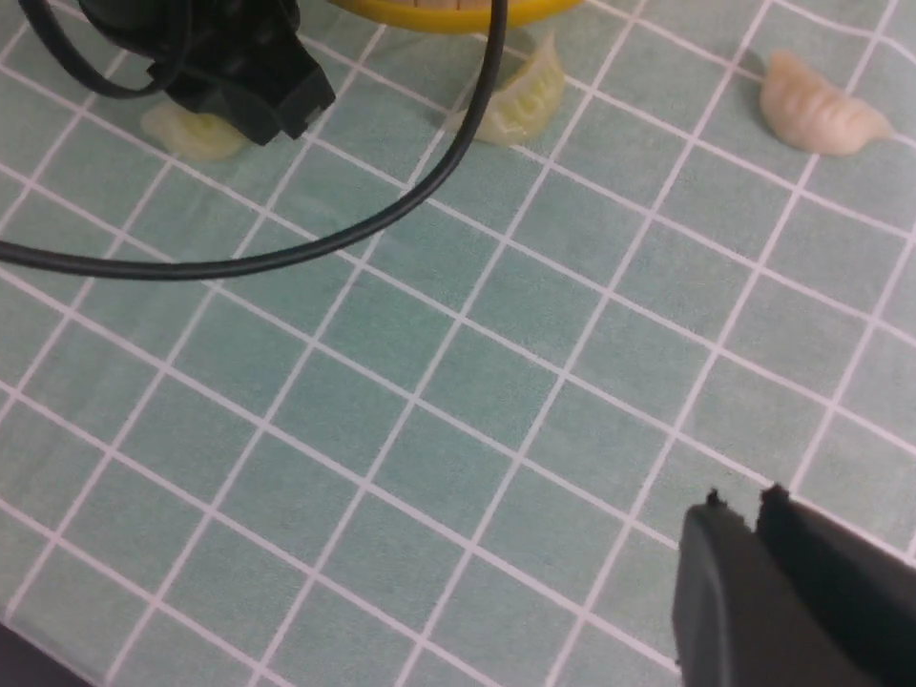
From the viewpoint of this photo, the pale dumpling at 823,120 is 0.354 metres away.
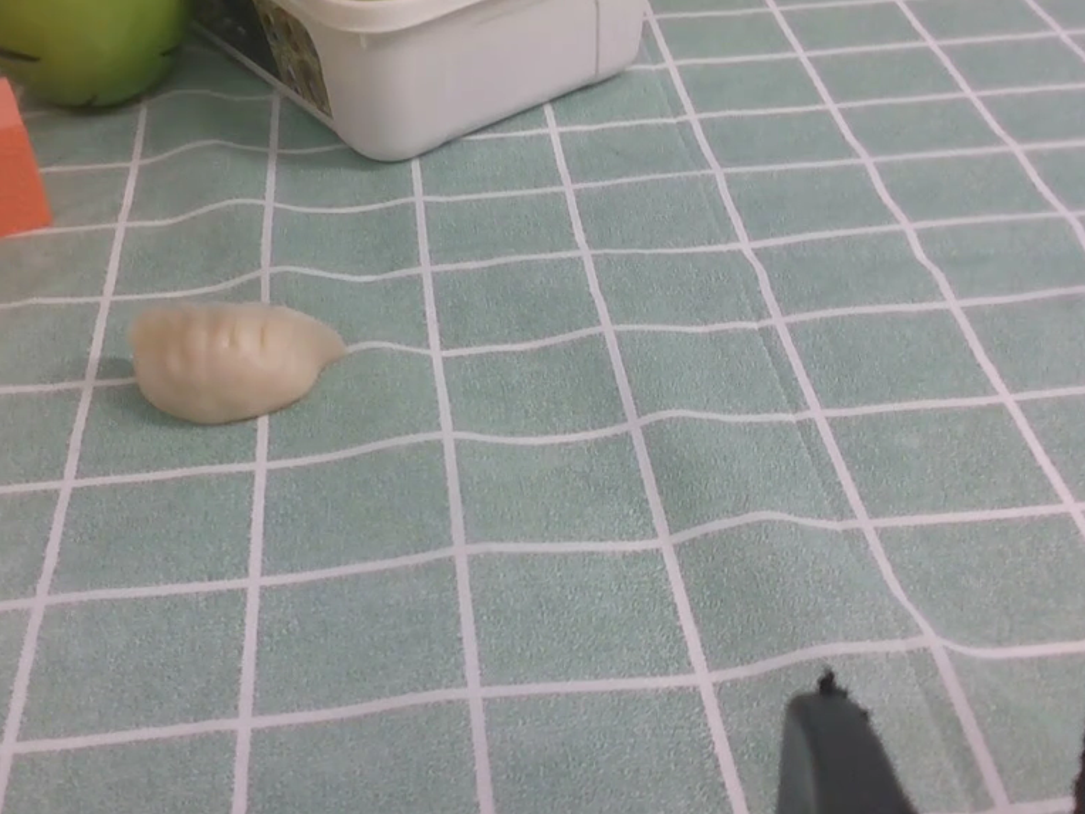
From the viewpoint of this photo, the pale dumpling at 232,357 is 0.328 metres away.
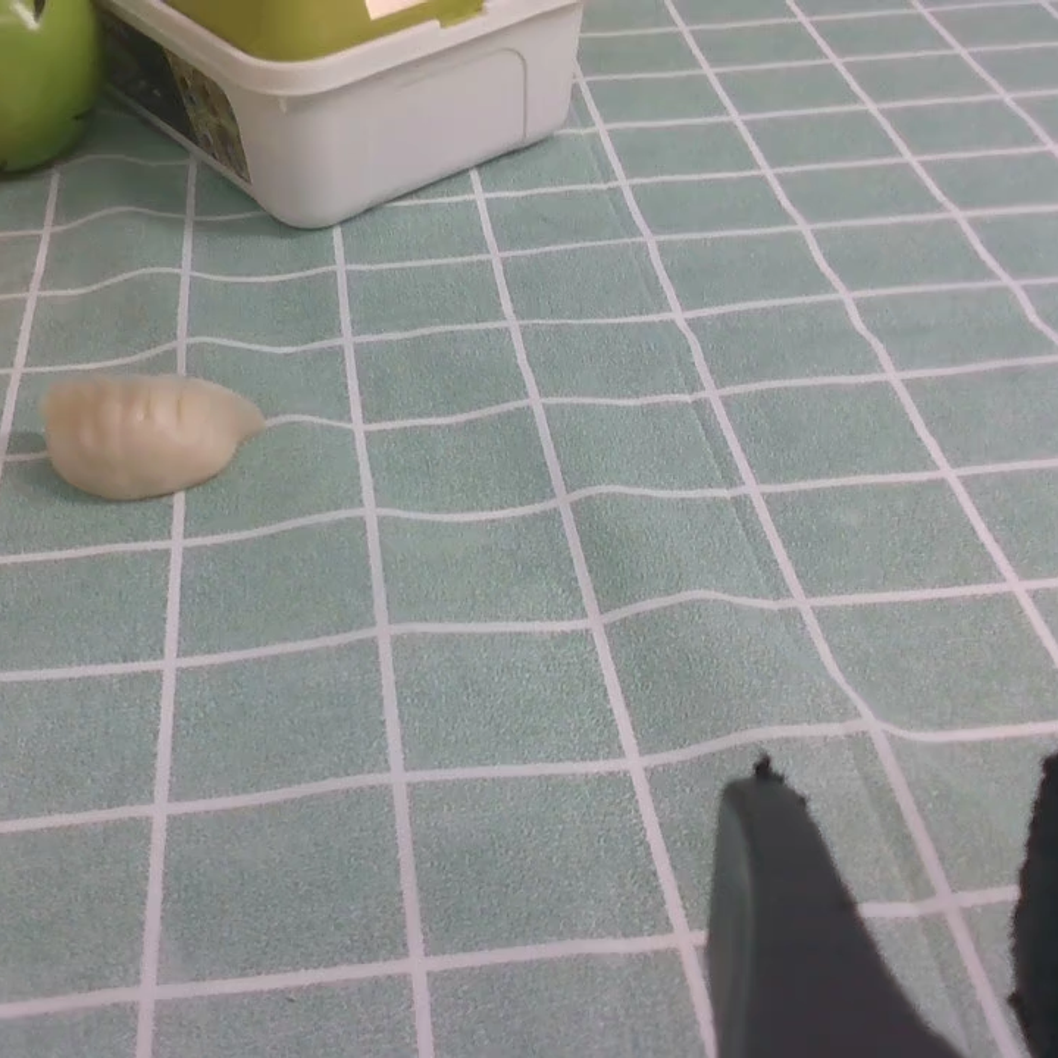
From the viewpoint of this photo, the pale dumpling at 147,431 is 0.328 metres away.
